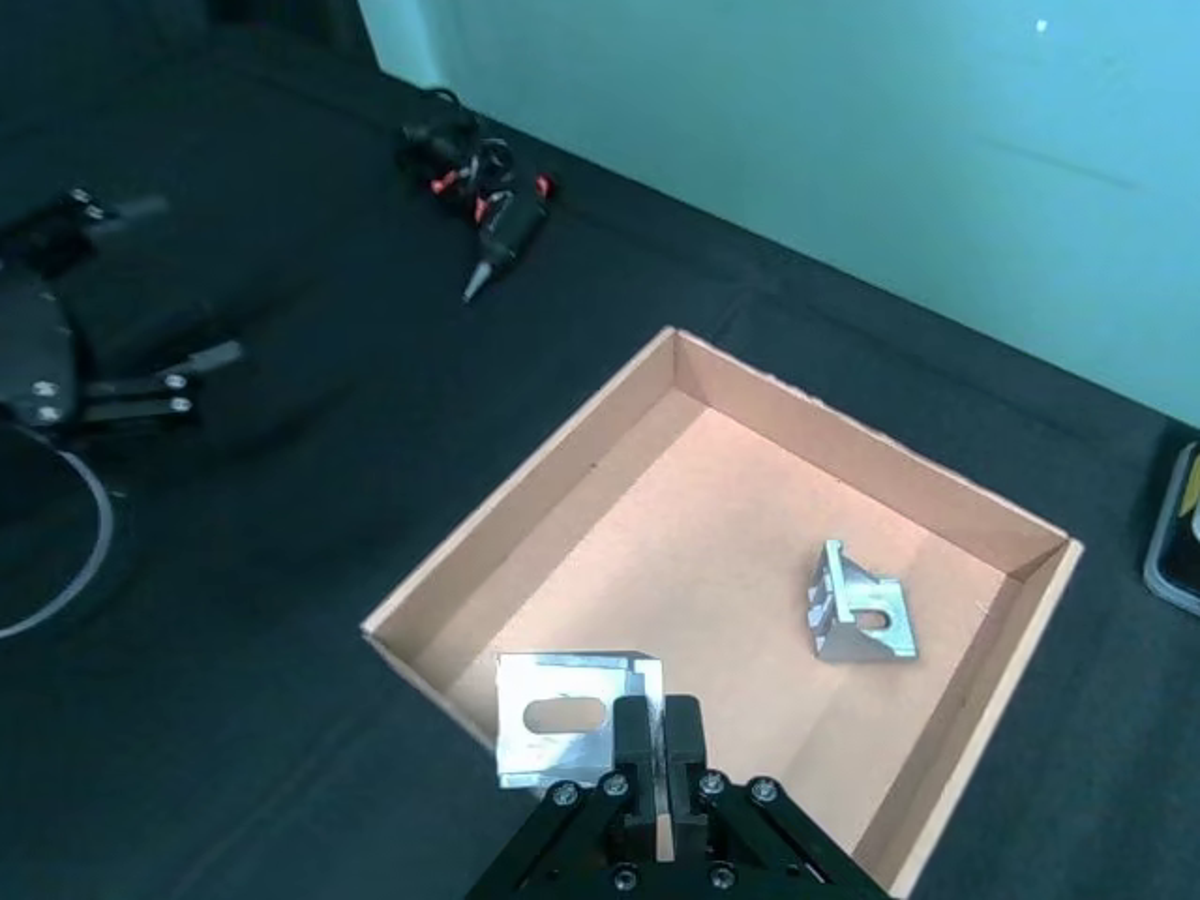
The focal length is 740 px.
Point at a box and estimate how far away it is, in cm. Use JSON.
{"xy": [664, 529], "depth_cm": 34.2}
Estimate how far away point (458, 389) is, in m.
0.400
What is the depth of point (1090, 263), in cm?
61.1
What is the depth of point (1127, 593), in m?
0.317
